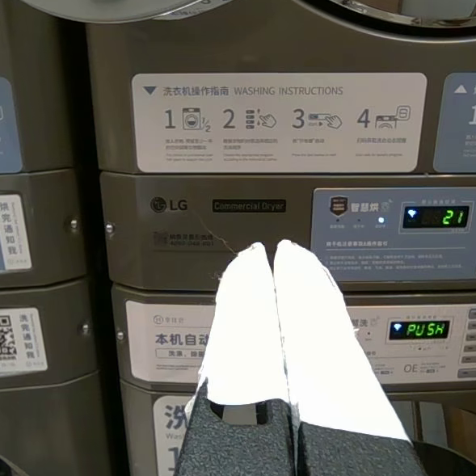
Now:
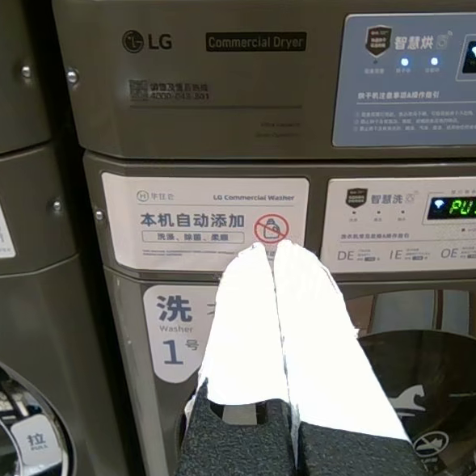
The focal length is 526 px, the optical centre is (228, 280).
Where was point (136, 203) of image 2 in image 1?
[153, 325]
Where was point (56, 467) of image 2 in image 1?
out of view
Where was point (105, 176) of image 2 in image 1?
[128, 303]
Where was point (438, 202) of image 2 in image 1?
[396, 325]
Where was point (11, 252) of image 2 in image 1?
[44, 366]
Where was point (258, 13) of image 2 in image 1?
[250, 187]
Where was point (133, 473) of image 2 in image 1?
out of view
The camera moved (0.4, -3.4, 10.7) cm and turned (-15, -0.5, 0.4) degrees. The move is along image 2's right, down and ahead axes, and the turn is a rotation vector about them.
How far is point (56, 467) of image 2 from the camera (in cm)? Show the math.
Match in image 1: out of view, so can't triangulate
Estimated depth ≈ 74.9 cm
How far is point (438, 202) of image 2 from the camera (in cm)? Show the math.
Match in image 1: (396, 325)
Lens distortion: small
Corrected for the turn = (396, 325) rotated by (15, 0.5, -0.4) degrees = (403, 185)
Parallax in x = 403 - 438 = -35 px
Pixels from centre = 403 - 228 = 175 px
Depth = (focal length * move right - pixels from centre * move ahead) / parallax = (526 * 0.4 - 175 * 10.7) / (-35) = (210.4 - 1872.5) / (-35) = -1662.1 / (-35) = 47.5 cm
